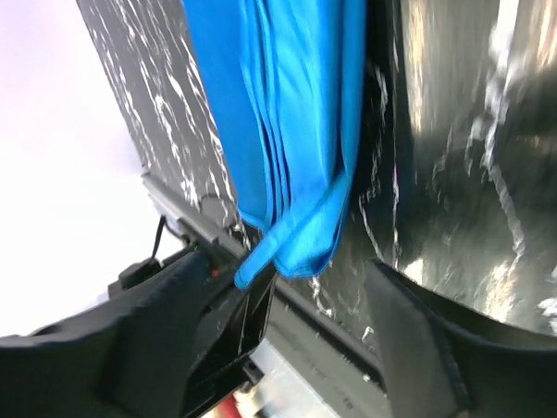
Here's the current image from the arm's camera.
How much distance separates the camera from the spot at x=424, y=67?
About 138 mm.
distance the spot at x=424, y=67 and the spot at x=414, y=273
About 107 mm.
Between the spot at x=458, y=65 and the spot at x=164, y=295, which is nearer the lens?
The spot at x=164, y=295.
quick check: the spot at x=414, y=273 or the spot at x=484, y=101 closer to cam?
The spot at x=484, y=101.
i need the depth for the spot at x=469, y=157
About 139 mm.
